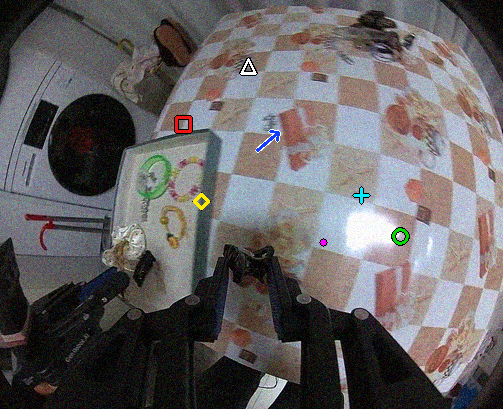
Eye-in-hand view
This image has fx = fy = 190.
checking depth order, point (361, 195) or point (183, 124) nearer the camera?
point (361, 195)
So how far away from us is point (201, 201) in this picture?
0.244 m
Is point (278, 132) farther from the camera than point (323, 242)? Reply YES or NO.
YES
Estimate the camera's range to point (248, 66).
0.283 m
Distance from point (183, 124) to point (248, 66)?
0.165 m
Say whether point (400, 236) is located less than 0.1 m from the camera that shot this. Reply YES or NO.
NO
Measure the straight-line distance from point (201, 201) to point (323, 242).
0.159 m
